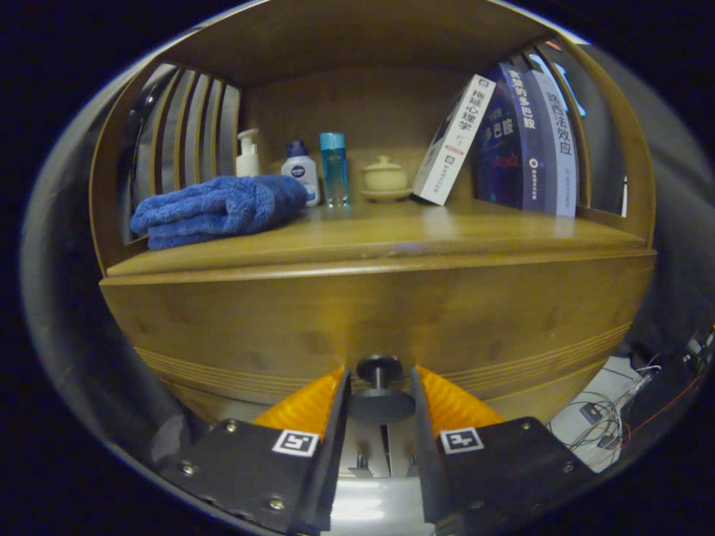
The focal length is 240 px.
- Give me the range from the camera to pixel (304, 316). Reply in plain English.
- The distance between the lens and pixel (304, 316) is 12.4cm.
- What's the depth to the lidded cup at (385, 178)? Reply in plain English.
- From where the picture was taken, the lidded cup at (385, 178) is about 33.2cm away.
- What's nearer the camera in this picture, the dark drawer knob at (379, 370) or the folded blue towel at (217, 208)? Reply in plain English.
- Of the dark drawer knob at (379, 370) and the folded blue towel at (217, 208), nearest the camera position is the dark drawer knob.
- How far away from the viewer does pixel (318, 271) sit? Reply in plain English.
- From the lens, pixel (318, 271) is about 11.7cm away.
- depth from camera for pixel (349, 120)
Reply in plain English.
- From where the picture was taken, pixel (349, 120) is about 39.4cm away.
